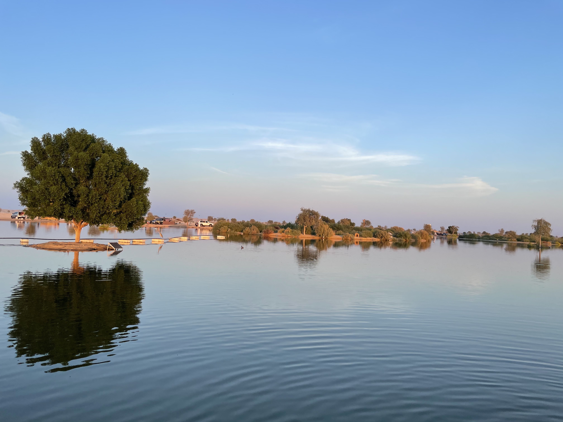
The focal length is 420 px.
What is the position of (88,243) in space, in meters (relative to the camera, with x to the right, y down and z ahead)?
(-18.03, 3.02, 39.25)

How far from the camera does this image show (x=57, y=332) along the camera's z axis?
11.3 meters

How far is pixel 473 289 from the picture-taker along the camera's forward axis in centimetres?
2459

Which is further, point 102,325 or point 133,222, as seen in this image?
point 133,222

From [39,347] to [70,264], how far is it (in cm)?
1911

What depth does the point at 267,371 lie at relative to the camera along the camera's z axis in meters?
9.21

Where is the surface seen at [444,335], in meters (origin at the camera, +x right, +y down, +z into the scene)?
(5.24, 3.99, 13.48)

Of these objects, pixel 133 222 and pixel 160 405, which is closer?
pixel 160 405

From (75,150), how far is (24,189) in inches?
218

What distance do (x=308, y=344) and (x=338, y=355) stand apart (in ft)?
3.87

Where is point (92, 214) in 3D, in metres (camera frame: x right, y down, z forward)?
(-16.24, 0.31, 36.12)

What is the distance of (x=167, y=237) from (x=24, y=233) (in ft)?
62.3

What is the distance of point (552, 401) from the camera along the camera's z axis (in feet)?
27.0

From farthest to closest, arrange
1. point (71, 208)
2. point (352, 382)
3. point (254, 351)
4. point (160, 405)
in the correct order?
point (71, 208) → point (254, 351) → point (352, 382) → point (160, 405)

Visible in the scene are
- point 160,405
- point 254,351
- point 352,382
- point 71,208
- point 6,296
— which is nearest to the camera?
point 160,405

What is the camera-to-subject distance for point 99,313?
46.1ft

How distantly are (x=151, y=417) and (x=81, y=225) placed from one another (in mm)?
36051

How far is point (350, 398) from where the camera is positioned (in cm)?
798

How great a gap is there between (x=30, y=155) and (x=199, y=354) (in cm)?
3485

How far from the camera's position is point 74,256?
3228 centimetres

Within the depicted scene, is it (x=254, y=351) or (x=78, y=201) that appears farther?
(x=78, y=201)

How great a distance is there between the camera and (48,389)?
301 inches

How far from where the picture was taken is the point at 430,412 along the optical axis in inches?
294
